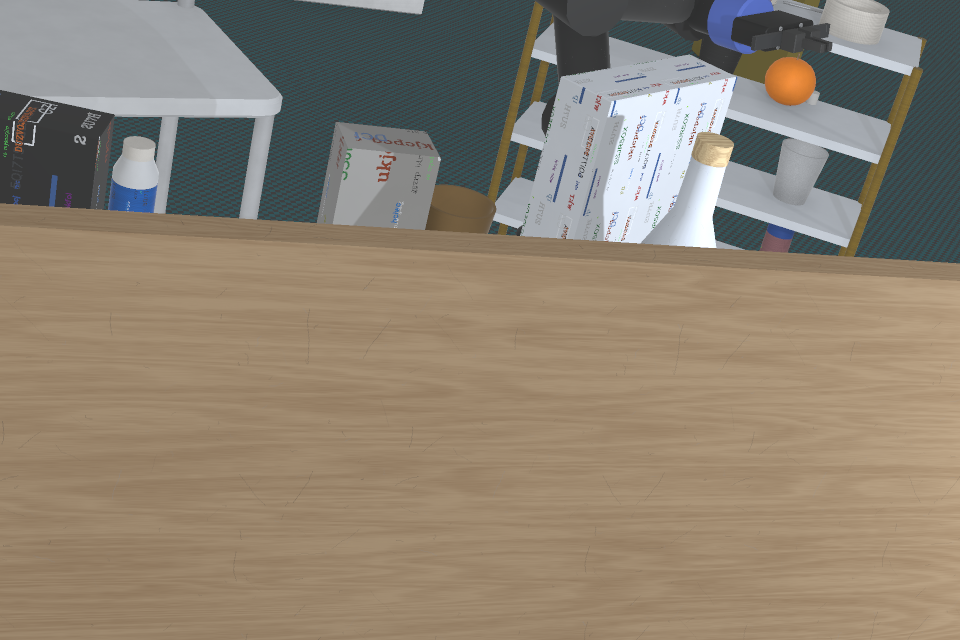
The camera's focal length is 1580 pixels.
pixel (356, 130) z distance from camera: 146 cm.
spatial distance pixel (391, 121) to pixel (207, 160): 56 cm.
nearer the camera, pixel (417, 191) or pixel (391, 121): Pixel (417, 191).
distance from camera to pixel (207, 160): 325 cm.
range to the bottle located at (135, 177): 150 cm.
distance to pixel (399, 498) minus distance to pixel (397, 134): -70 cm.
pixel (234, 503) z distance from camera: 74 cm.
